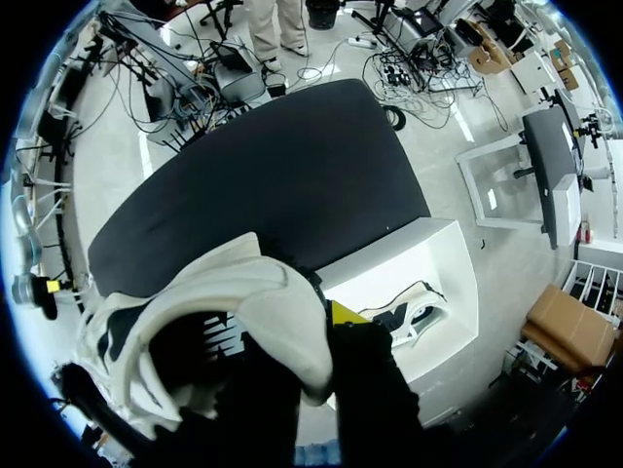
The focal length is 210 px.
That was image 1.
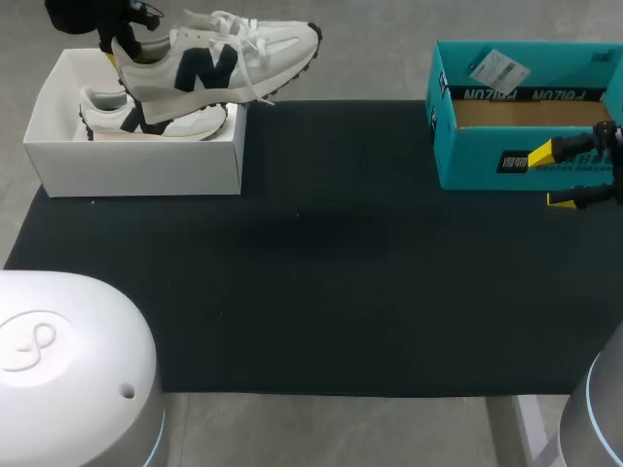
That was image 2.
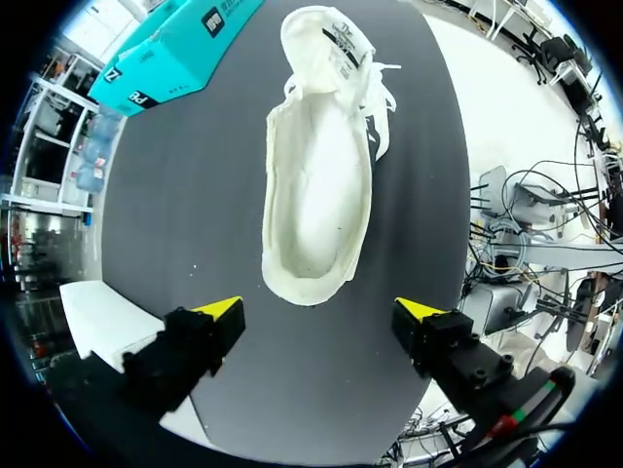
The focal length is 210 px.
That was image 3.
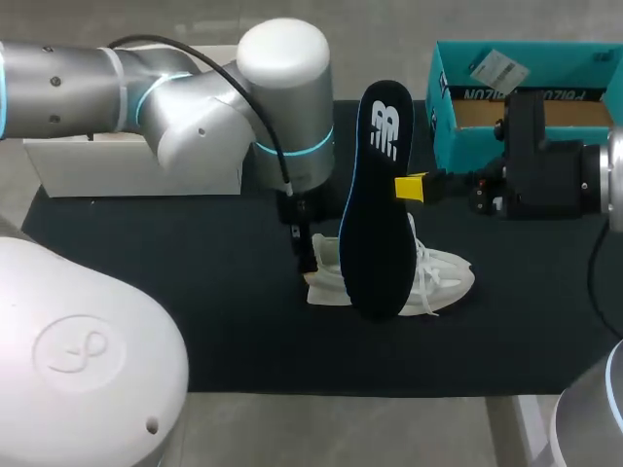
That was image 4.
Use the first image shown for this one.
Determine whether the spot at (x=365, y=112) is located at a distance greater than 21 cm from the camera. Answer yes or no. yes
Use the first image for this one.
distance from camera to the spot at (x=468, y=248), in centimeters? 126.0 cm
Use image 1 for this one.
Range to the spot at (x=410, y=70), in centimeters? 111.8 cm
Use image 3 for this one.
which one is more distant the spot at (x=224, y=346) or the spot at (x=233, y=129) the spot at (x=233, y=129)
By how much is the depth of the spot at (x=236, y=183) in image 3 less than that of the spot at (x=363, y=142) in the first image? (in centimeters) 18.9 cm
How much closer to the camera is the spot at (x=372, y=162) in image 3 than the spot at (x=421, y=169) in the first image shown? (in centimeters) 98.5 cm
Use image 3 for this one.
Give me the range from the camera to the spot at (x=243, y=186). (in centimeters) 23.6 cm
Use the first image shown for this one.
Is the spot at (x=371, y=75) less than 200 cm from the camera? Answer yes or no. yes
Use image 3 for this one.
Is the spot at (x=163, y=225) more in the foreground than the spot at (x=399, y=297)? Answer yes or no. no
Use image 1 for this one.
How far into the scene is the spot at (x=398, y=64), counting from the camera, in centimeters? 110.8 cm
